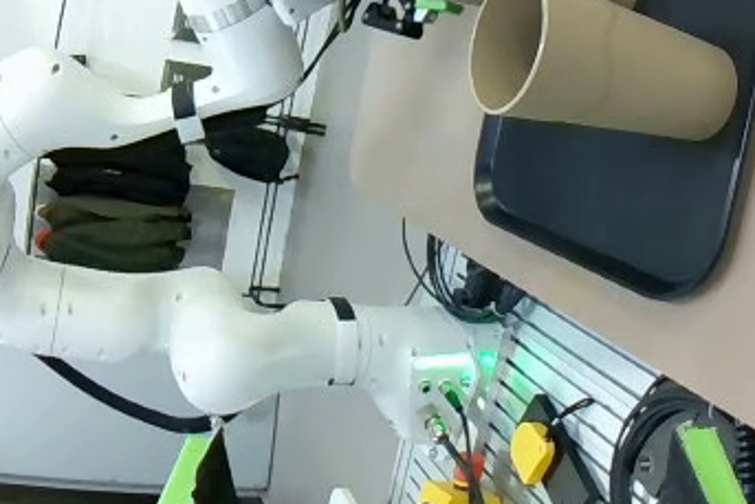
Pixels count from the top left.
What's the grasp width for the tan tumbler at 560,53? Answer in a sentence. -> A gripper closing on the tan tumbler at 560,53 needs an opening of about 74 mm.
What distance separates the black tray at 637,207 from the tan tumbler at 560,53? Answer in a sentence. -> The black tray at 637,207 and the tan tumbler at 560,53 sit about 194 mm from each other.
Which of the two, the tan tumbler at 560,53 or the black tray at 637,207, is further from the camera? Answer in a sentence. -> When the tan tumbler at 560,53 and the black tray at 637,207 are compared by camera distance, the farther is the black tray.
